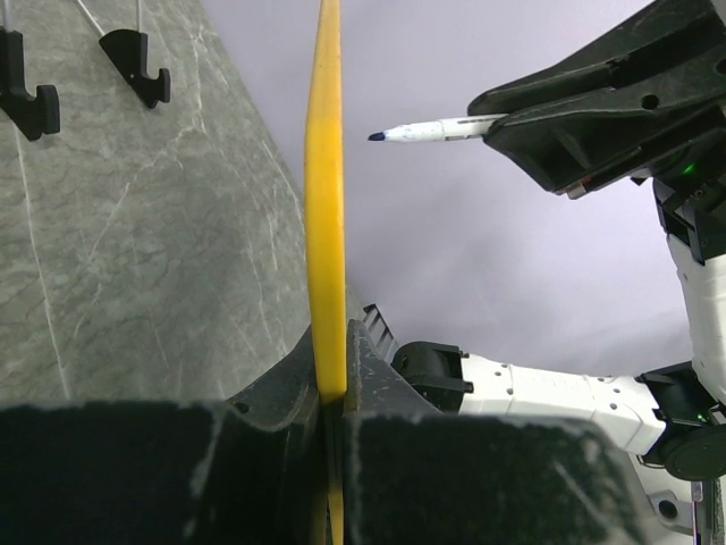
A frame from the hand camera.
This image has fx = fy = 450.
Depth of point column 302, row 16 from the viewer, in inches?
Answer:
Somewhere near 25.9 inches.
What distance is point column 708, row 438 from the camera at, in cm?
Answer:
Around 39.6 centimeters.
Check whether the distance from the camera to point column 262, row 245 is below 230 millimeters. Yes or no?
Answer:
no
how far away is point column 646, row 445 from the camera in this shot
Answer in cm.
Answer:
Maybe 41.4 centimeters.
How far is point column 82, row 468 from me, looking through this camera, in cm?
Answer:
Looks like 3.2 centimeters.
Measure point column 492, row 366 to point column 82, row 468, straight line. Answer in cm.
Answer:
Approximately 45.1 centimeters.
